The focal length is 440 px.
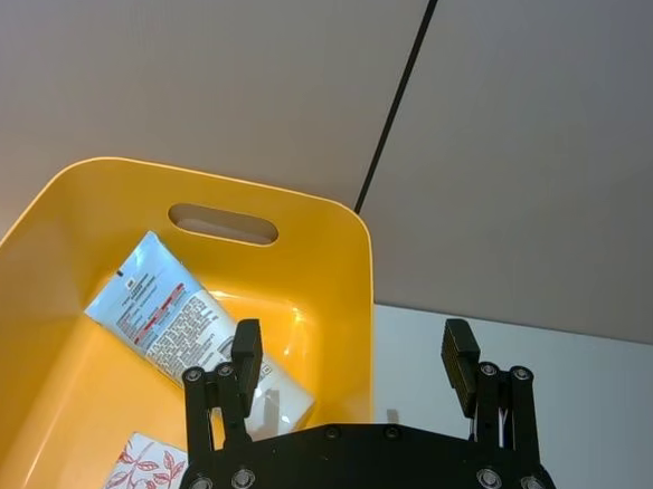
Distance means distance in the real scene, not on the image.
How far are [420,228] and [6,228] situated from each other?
1.070 feet

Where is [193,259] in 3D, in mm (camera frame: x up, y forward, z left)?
(-12, 349, 105)

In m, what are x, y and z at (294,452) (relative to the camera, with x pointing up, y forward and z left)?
(-0.054, 0.114, 0.008)

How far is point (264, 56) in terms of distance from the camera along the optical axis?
0.228 meters

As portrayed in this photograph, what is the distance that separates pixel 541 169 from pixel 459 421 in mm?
212

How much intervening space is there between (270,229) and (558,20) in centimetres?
21.9

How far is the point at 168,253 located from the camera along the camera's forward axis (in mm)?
319

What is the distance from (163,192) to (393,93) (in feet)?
0.544

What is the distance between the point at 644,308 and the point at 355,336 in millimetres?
284

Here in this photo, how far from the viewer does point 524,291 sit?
37.2 cm

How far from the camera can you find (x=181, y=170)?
28.6 centimetres

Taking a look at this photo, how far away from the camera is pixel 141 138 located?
0.896ft

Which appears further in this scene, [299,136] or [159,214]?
[159,214]

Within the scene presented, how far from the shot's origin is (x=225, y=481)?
0.354 feet

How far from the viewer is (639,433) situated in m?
0.380

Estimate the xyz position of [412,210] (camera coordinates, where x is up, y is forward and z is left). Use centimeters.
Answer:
(2.4, 30.6, -5.9)

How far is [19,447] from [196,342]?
0.120 metres

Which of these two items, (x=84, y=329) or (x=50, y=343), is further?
(x=84, y=329)

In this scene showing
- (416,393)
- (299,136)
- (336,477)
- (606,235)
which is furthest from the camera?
(416,393)

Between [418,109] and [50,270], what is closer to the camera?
[418,109]

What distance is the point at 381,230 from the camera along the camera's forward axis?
32.4cm

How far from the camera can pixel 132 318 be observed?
316 millimetres

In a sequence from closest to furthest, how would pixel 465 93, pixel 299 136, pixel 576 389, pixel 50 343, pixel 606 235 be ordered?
pixel 465 93, pixel 299 136, pixel 50 343, pixel 606 235, pixel 576 389
